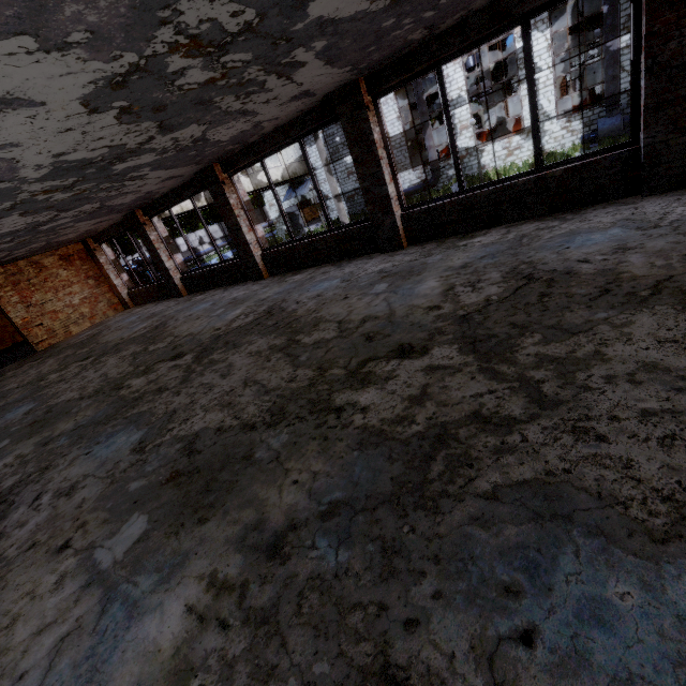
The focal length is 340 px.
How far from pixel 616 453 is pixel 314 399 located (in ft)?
7.47

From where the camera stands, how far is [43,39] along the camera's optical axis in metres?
2.34

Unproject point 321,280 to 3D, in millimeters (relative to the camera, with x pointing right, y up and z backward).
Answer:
(-484, 1383, -7562)

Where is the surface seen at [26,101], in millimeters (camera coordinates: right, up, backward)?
(-2747, 2096, -2975)

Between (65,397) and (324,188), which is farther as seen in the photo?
(324,188)

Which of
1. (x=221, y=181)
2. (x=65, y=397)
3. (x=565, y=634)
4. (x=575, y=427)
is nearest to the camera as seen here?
(x=565, y=634)

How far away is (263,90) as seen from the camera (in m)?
4.96

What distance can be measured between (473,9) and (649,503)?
258 inches

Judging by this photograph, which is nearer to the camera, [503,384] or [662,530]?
[662,530]

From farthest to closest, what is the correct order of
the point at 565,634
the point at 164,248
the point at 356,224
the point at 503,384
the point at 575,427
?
the point at 164,248
the point at 356,224
the point at 503,384
the point at 575,427
the point at 565,634

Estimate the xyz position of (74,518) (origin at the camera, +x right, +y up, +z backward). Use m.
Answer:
(-2.30, -1.50, -2.94)

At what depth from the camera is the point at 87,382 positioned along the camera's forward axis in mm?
6742

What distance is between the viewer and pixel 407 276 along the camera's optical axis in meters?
5.70

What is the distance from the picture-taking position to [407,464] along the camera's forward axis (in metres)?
2.21

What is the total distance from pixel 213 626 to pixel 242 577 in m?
0.24

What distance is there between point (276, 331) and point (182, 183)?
7.31 m

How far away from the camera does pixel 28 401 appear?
22.9 ft

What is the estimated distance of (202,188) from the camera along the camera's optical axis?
32.4 feet

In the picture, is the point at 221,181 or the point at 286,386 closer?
the point at 286,386

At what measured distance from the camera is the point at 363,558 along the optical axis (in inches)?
69.7

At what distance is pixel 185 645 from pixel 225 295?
9.19 metres

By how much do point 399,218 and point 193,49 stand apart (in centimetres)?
486

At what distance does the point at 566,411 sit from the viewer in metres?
2.16
